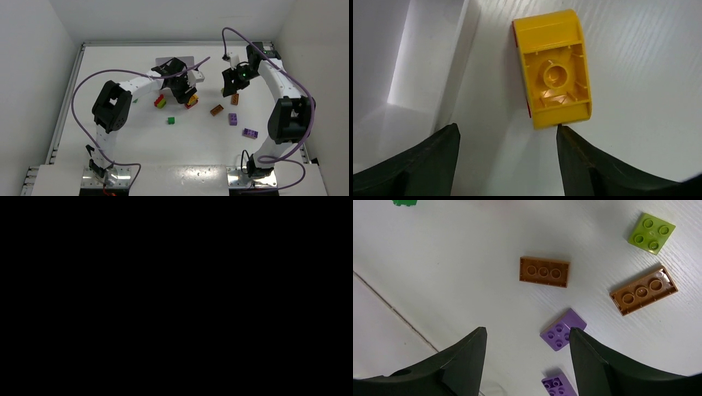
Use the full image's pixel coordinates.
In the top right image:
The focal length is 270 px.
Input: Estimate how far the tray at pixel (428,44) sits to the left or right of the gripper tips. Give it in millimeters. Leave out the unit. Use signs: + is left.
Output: +55
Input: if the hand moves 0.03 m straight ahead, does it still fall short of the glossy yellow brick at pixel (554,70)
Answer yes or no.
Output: no
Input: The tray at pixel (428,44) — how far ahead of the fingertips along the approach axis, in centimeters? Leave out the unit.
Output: 6.5
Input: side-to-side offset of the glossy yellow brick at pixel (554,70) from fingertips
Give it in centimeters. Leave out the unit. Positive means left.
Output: -2.5
